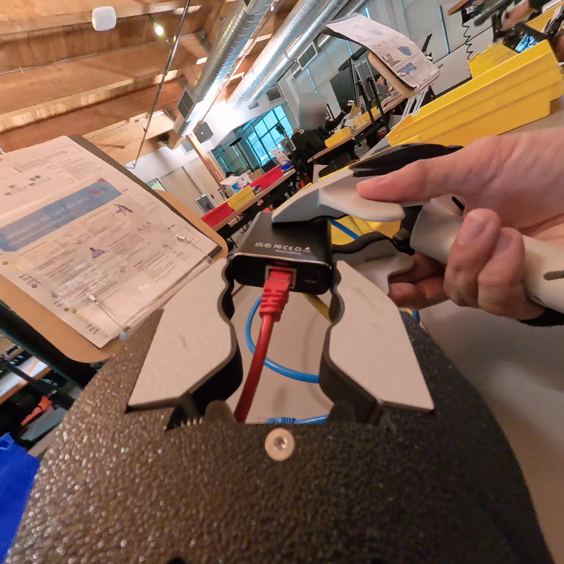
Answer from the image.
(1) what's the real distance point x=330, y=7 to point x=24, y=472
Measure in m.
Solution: Roughly 7.55 m
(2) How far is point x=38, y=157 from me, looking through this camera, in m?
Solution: Roughly 0.49 m
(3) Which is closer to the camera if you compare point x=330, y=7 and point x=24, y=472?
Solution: Point x=24, y=472
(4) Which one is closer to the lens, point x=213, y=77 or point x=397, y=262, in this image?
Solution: Point x=397, y=262
